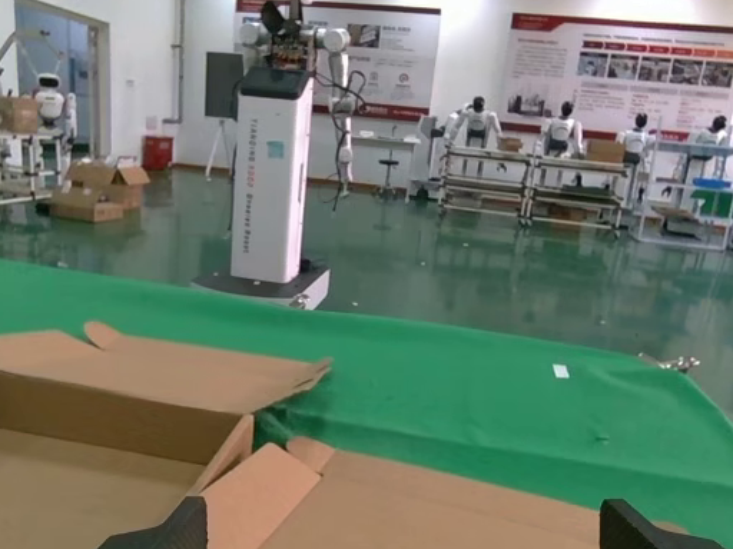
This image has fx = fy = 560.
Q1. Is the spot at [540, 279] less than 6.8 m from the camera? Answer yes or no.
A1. yes

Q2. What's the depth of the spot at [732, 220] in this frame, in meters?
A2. I'd estimate 5.340 m.

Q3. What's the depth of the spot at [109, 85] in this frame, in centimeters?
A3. Somewhere near 617.3 cm.

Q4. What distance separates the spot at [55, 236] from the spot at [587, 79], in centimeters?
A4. That's roughly 547.2 cm.

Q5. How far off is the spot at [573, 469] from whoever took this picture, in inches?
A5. I'd estimate 19.6 in.

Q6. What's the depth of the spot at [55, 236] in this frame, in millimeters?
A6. Somewhere near 4129 mm.

